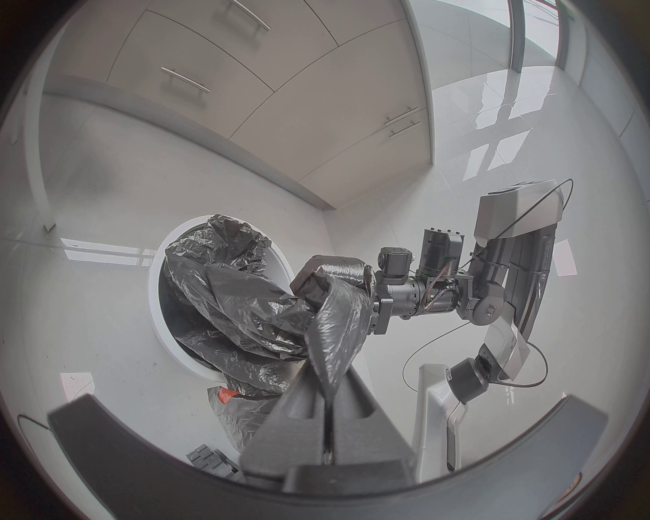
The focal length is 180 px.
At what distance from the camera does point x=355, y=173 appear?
approx. 843 millimetres
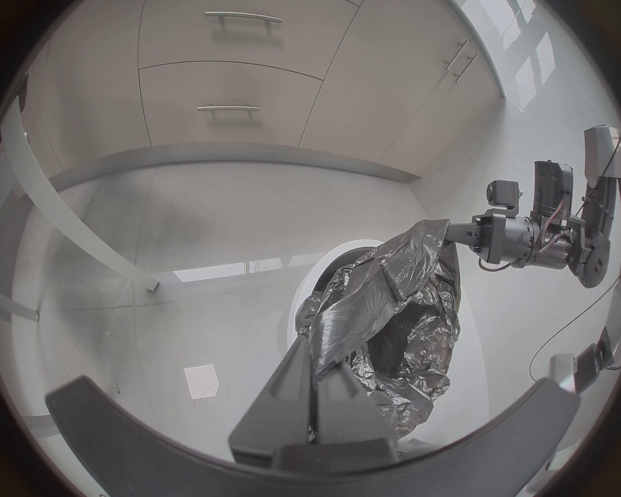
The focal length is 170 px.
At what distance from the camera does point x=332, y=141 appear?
approx. 518 millimetres
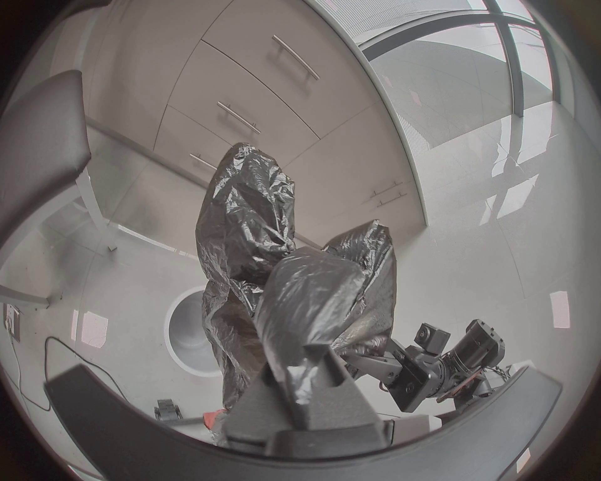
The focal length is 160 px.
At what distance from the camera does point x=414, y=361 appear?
approx. 128 millimetres
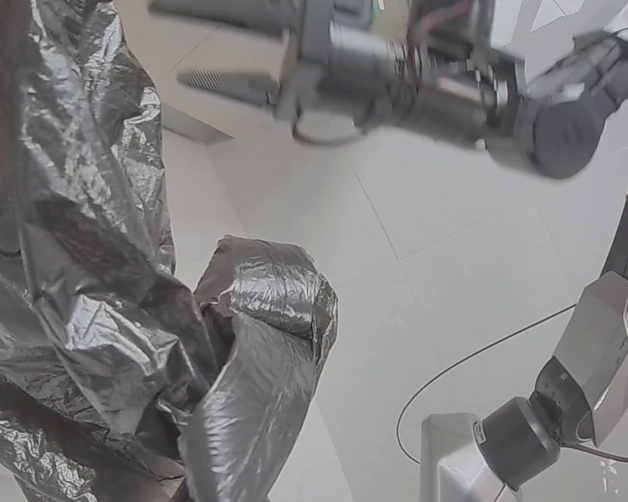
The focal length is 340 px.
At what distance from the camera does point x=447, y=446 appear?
approx. 324 millimetres
